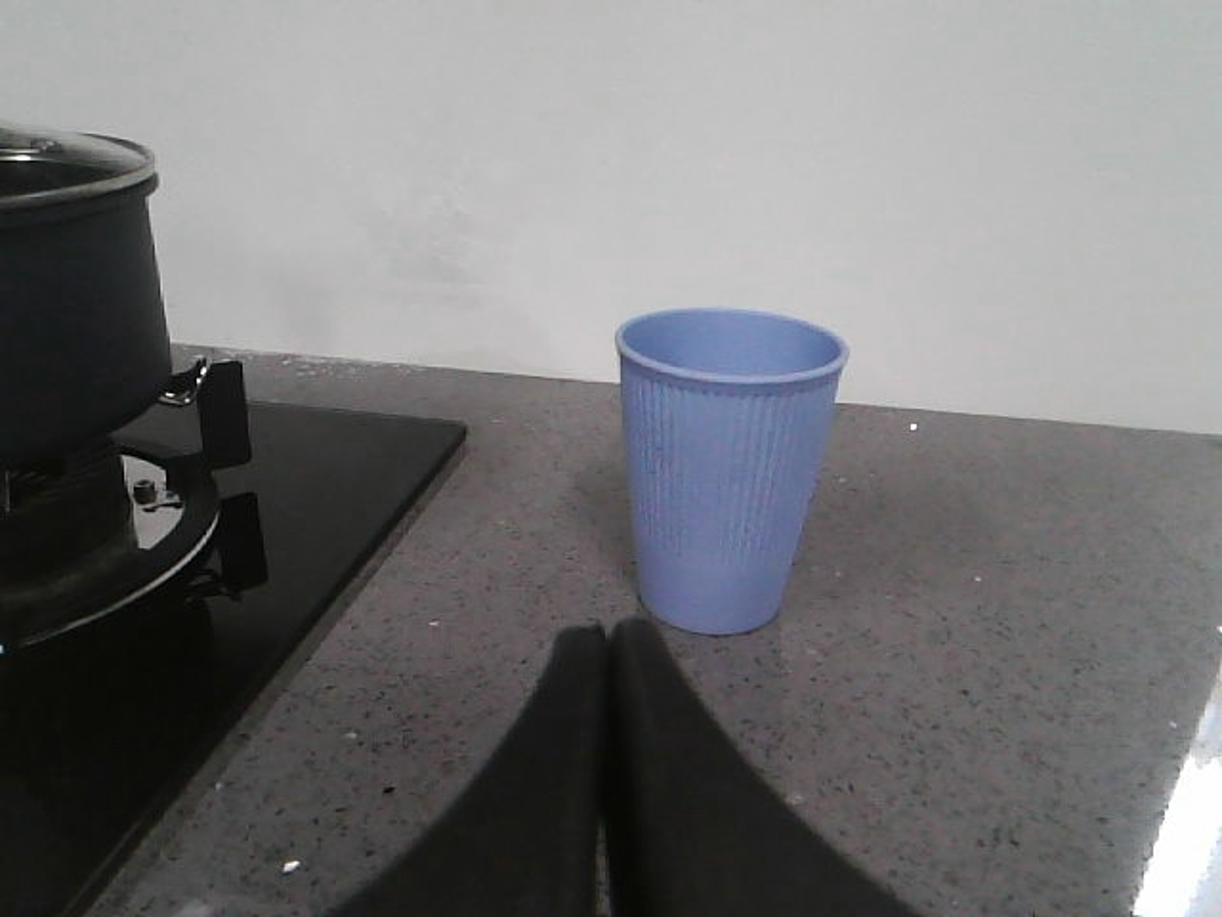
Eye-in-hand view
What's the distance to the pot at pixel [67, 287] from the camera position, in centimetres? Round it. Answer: about 31 cm
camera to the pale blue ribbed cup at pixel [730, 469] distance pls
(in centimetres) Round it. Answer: about 31 cm
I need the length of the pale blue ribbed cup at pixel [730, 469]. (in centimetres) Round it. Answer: about 12 cm
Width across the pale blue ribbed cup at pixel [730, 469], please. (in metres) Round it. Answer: about 0.07 m
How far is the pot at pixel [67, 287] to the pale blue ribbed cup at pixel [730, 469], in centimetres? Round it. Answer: about 22 cm
